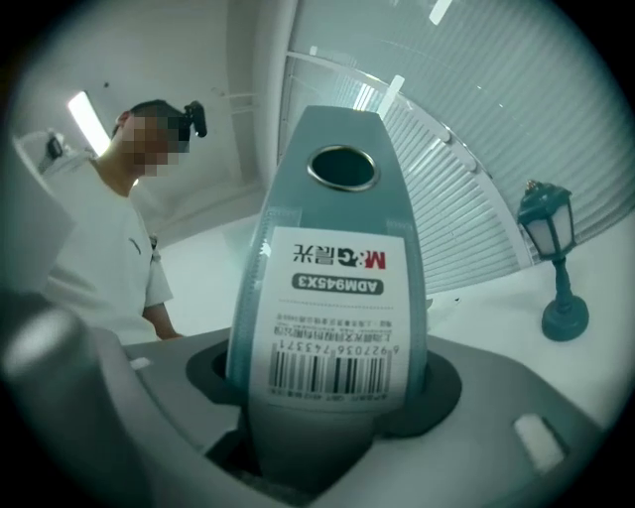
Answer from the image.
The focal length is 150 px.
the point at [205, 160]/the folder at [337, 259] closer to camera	folder at [337, 259]
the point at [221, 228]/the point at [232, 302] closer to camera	point at [232, 302]
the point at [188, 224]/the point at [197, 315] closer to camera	point at [197, 315]
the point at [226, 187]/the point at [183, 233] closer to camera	point at [183, 233]
